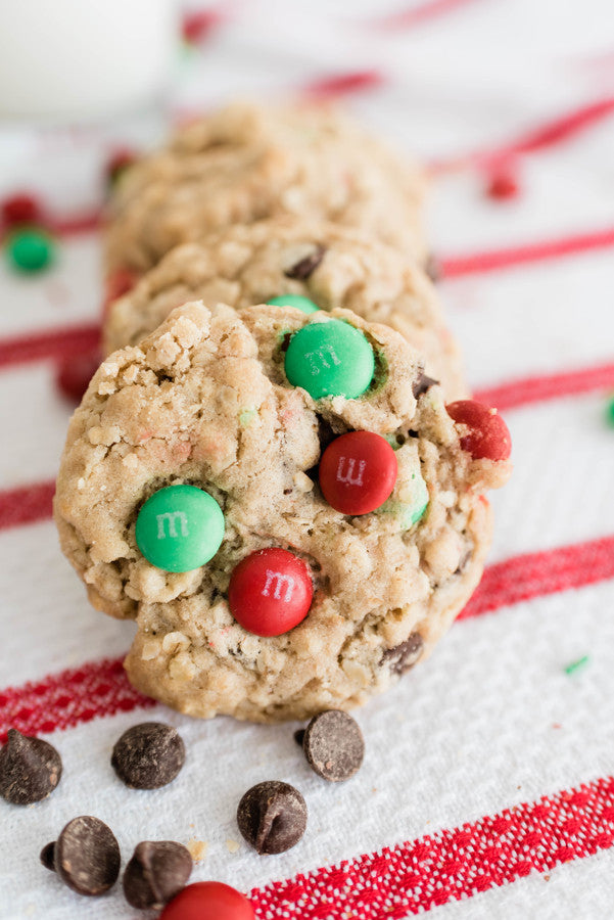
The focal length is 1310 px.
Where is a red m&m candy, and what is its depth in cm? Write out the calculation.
Location: (270, 592)
Edge pixels: (248, 631), (292, 553)
Size in pixels = √((292 - 248)² + (631 - 553)²) = 90 px
Physical size ≈ 1.3 cm
Distance from the camera = focal length · physical size / size in pixels = 1310 · 1.3 / 90 = 18.9 cm
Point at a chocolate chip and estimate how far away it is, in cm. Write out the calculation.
Location: (87, 856)
Edge pixels: (80, 817), (95, 894)
Size in pixels = √((95 - 80)² + (894 - 817)²) = 78 px
Physical size ≈ 1.1 cm
Distance from the camera = focal length · physical size / size in pixels = 1310 · 1.1 / 78 = 18.5 cm
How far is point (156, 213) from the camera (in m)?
0.251
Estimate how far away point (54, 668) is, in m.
0.216
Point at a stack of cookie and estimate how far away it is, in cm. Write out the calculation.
Location: (275, 422)
Edge pixels: (270, 110), (280, 719)
Size in pixels = √((280 - 270)² + (719 - 110)²) = 609 px
Physical size ≈ 9.3 cm
Distance from the camera = focal length · physical size / size in pixels = 1310 · 9.3 / 609 = 20.0 cm
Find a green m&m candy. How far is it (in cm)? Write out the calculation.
Location: (330, 360)
Edge pixels: (286, 352), (374, 368)
Size in pixels = √((374 - 286)² + (368 - 352)²) = 89 px
Physical size ≈ 1.3 cm
Distance from the camera = focal length · physical size / size in pixels = 1310 · 1.3 / 89 = 19.1 cm
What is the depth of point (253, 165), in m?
0.250
